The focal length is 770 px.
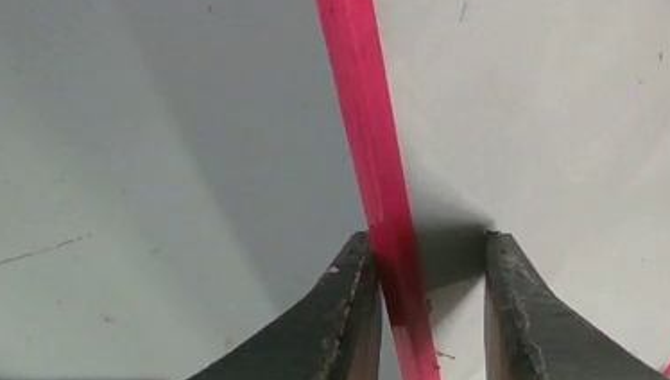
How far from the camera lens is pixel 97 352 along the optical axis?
242 mm

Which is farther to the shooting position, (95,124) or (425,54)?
(95,124)

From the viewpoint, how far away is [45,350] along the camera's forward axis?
0.238m

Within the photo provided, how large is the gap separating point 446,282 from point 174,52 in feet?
0.544

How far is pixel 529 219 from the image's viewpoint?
6.24 inches

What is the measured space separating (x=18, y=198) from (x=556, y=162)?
168 mm

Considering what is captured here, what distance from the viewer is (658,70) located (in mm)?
171

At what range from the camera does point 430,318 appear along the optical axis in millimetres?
148

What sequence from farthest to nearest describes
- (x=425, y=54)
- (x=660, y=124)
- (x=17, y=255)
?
(x=17, y=255)
(x=660, y=124)
(x=425, y=54)

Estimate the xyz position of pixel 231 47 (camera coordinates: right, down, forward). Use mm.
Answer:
(-36, -52, 285)

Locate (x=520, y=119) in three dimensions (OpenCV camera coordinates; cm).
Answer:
(3.5, -1.3, 14.1)

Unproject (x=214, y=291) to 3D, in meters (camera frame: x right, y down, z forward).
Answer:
(-0.037, 0.032, 0.257)

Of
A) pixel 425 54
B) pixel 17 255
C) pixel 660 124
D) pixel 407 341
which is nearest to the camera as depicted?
pixel 425 54

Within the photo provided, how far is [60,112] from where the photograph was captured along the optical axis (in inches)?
10.26

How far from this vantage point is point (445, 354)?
157mm

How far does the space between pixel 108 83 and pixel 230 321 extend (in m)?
0.089

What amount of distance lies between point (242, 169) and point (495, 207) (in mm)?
140

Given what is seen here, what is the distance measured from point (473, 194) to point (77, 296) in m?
0.149

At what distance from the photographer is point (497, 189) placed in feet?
0.476

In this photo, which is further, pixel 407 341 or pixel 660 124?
pixel 660 124

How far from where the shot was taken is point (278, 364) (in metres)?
0.086

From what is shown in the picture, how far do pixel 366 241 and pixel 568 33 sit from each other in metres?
0.054

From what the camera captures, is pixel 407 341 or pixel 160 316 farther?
pixel 160 316
